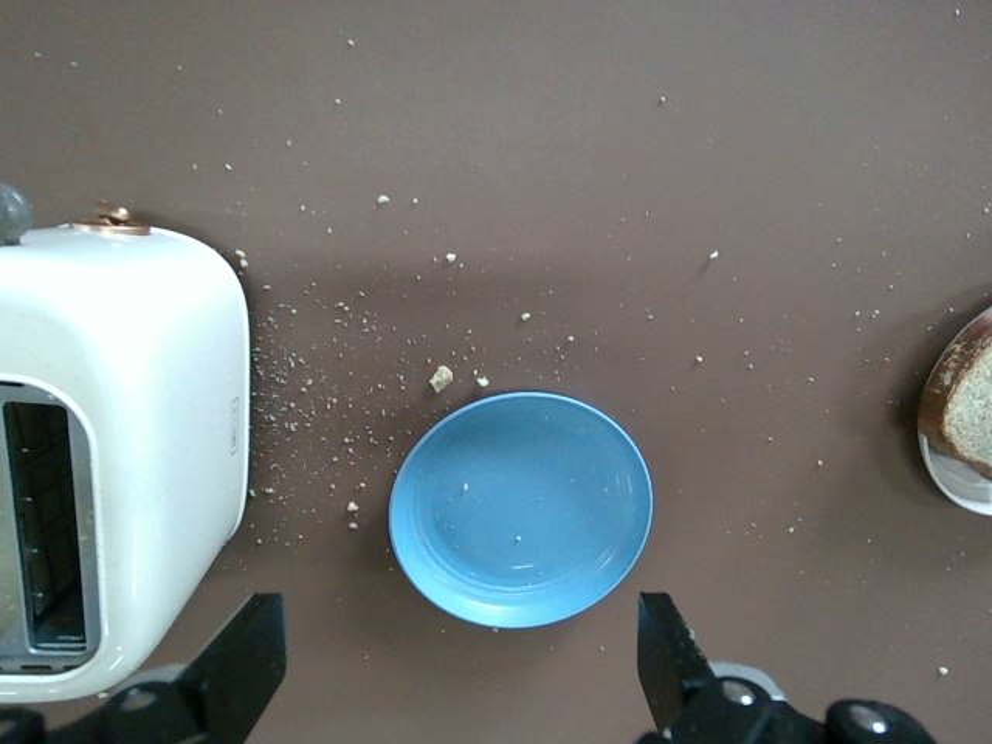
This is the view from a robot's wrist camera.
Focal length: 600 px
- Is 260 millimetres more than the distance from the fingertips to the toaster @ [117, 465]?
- yes
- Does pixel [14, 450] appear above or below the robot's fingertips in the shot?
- Pixel [14, 450] appears above the robot's fingertips in the shot.
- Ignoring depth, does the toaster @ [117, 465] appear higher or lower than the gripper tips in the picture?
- The toaster @ [117, 465] is higher in the picture.
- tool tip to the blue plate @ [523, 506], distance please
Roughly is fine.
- Close to 30 centimetres.
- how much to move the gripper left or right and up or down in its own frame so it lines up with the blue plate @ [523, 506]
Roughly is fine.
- Go 3 centimetres to the right and 6 centimetres down.
